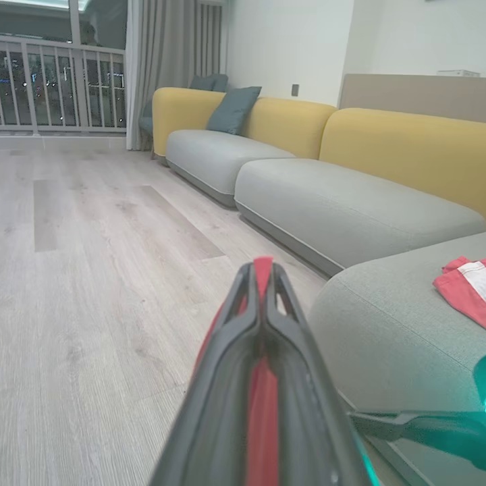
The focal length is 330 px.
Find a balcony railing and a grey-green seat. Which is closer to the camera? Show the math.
Balcony railing: at (32, 85), depth ≈ 333.1 cm
Grey-green seat: at (403, 346), depth ≈ 58.6 cm
Compare the depths: 58.6 < 333.1
Answer: grey-green seat
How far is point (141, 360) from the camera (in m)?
0.901
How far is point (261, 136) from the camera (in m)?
2.732
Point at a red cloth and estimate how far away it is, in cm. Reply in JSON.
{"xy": [470, 292], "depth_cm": 59.5}
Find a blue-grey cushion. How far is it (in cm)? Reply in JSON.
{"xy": [229, 115], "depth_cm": 288.5}
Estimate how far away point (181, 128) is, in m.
3.031
